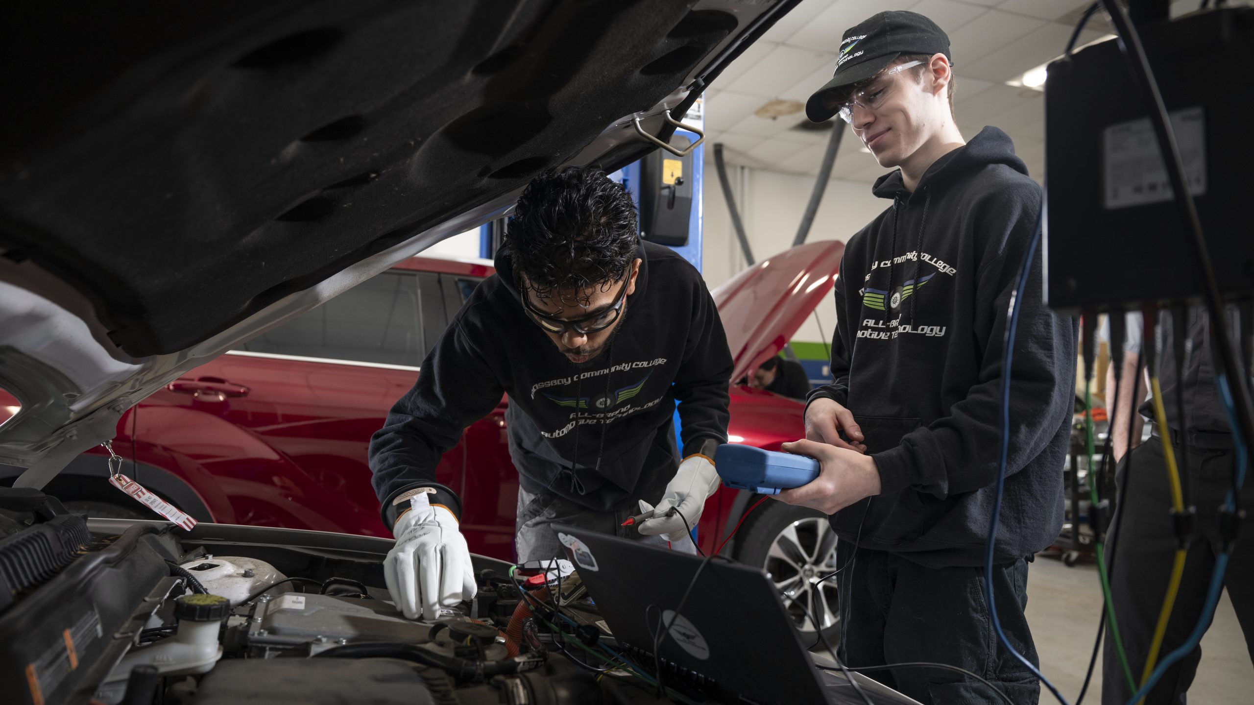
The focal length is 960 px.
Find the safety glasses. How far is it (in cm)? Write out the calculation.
Location: (581, 323)
Edge pixels: (533, 320), (622, 309)
Size in pixels = sqrt((622 - 533)^2 + (320 - 309)^2) = 90 px
Real size: about 14.2 cm
Depth = focal length * real size / size in pixels = 960 * 14.2 / 90 = 151.5 cm
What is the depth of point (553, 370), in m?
1.736
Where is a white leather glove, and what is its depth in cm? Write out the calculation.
Location: (428, 562)
Edge pixels: (424, 493), (429, 620)
Size in pixels = sqrt((429 - 424)^2 + (620 - 493)^2) = 127 px
Real size: about 17.9 cm
Depth = focal length * real size / size in pixels = 960 * 17.9 / 127 = 135.3 cm
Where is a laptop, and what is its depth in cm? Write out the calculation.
Location: (709, 623)
Edge pixels: (556, 531), (917, 704)
Size in pixels = sqrt((917 - 556)^2 + (704 - 531)^2) = 400 px
Real size: about 41.2 cm
Depth = focal length * real size / size in pixels = 960 * 41.2 / 400 = 98.9 cm
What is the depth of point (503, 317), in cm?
172.4
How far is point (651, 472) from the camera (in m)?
1.856
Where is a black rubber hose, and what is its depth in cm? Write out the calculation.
Location: (424, 660)
Edge pixels: (314, 655), (517, 670)
Size in pixels = sqrt((517 - 314)^2 + (670 - 655)^2) = 204 px
Real size: about 23.2 cm
Depth = focal length * real size / size in pixels = 960 * 23.2 / 204 = 109.2 cm
